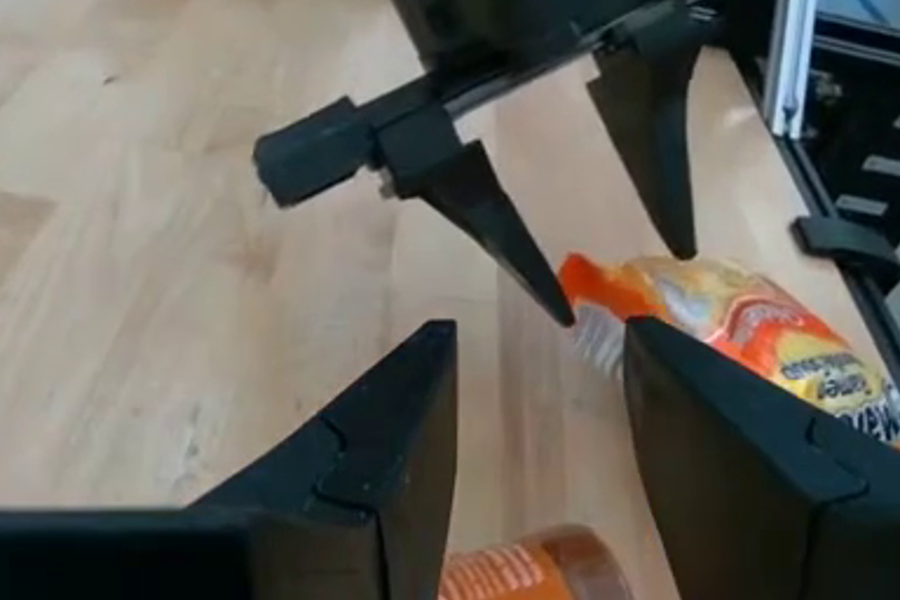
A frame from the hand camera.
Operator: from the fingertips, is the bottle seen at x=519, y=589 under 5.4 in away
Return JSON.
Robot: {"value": true}
